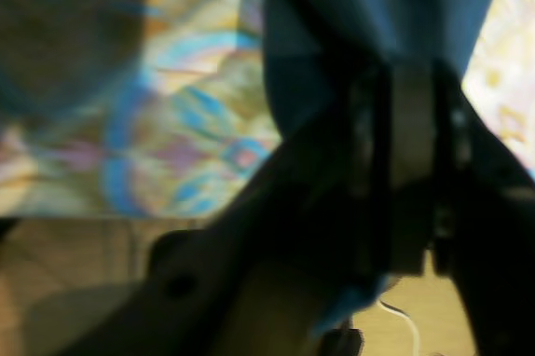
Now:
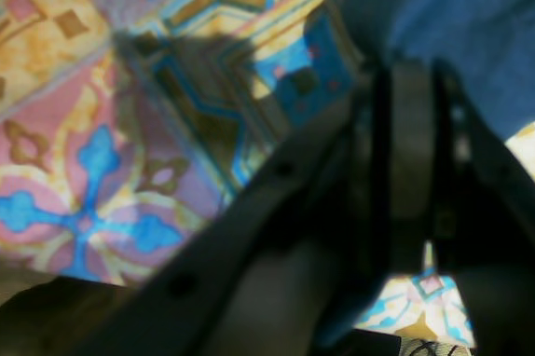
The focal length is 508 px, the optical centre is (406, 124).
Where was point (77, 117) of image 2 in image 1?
out of view
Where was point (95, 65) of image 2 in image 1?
out of view
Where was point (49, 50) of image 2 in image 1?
out of view
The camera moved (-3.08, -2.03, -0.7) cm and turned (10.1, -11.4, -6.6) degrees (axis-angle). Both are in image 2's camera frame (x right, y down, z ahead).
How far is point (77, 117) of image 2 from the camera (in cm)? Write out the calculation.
In image 1: out of view, so can't triangulate
Depth by eye ≈ 16.7 cm
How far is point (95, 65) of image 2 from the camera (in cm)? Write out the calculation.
In image 1: out of view, so can't triangulate
Depth by eye ≈ 16.5 cm
